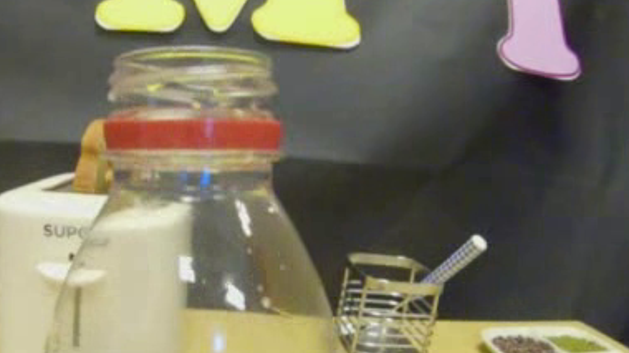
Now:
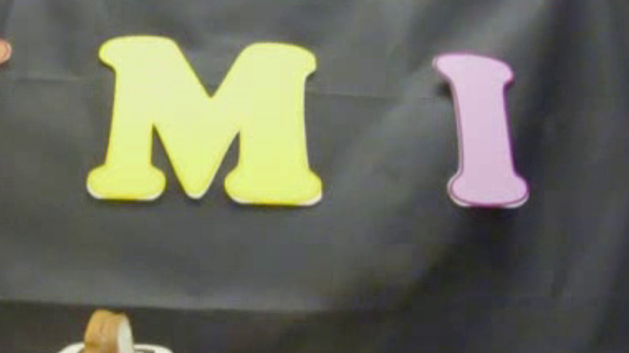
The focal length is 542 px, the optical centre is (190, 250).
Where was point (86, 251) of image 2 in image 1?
[91, 86]
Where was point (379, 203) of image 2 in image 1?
[423, 54]
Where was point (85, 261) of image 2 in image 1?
[88, 96]
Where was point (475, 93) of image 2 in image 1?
out of view
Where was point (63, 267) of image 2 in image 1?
[63, 104]
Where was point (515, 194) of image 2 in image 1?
[567, 68]
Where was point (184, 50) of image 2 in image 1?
out of view
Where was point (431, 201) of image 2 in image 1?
[479, 60]
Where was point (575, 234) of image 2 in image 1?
[625, 126]
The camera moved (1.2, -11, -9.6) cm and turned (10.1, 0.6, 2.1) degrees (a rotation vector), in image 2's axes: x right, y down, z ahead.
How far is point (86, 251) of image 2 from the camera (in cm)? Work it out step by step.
Match in image 1: (91, 86)
Lens distortion: too large to triangulate
Depth by eye: about 75.9 cm
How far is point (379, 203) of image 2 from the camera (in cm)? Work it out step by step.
Match in image 1: (423, 54)
Lens distortion: too large to triangulate
Depth by eye: about 76.6 cm
